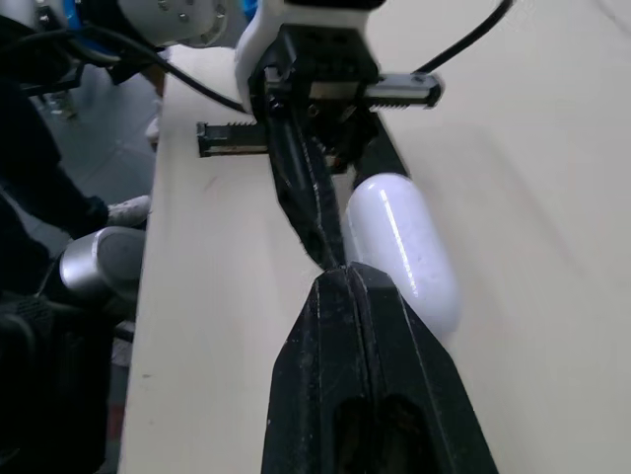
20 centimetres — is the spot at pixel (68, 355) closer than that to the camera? No.
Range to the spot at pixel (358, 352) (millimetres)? Around 66 millimetres.
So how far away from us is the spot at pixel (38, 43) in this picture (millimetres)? That's 246 millimetres.
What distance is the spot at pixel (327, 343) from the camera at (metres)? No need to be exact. Around 0.07 metres.
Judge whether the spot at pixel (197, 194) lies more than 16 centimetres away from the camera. Yes.
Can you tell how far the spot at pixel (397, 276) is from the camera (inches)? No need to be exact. 4 inches.
